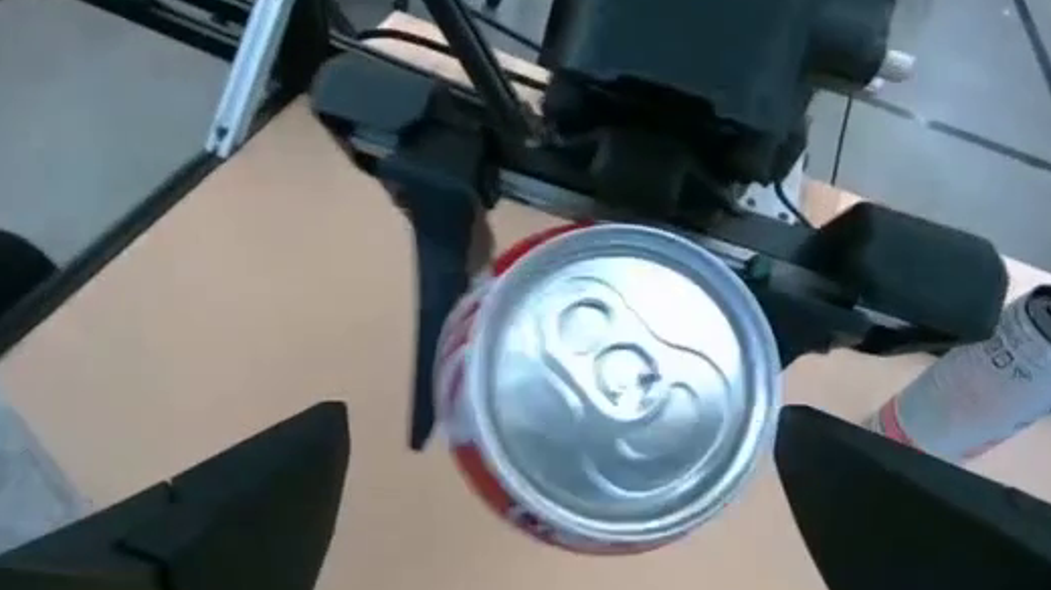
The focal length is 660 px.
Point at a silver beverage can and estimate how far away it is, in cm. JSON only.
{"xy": [607, 368], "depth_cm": 12.2}
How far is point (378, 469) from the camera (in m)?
0.392
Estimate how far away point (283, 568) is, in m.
0.082
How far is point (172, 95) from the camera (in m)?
1.654
